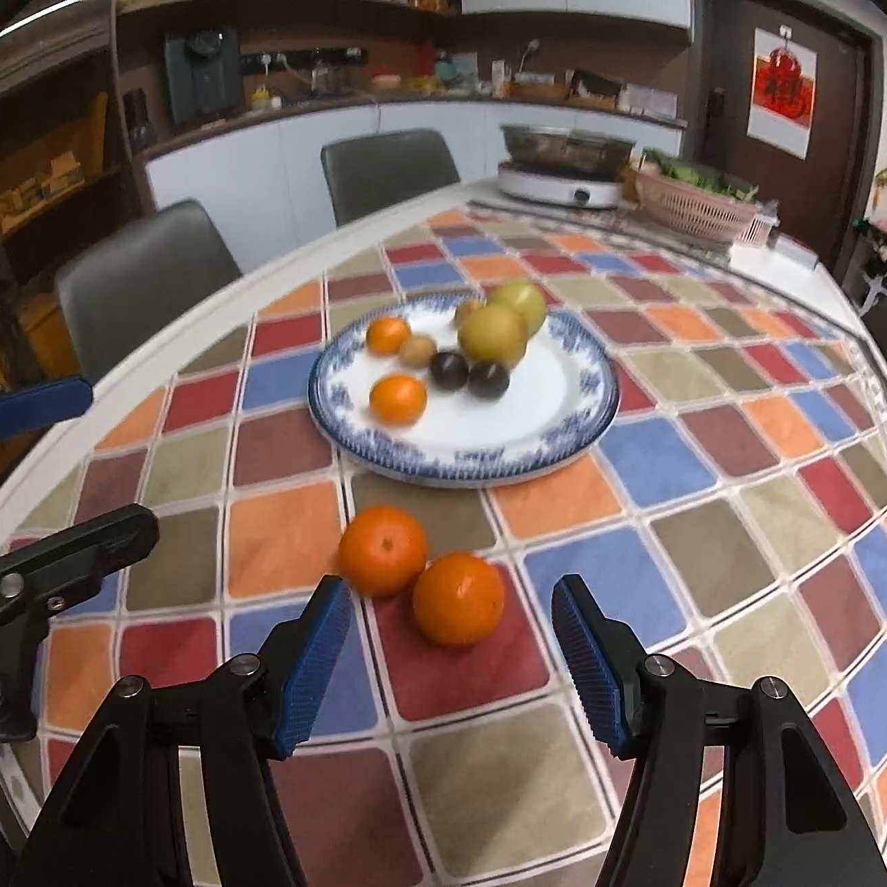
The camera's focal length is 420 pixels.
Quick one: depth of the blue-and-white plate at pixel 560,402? 0.273 meters
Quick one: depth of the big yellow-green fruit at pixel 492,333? 0.270 meters
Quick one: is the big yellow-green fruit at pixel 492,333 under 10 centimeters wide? Yes
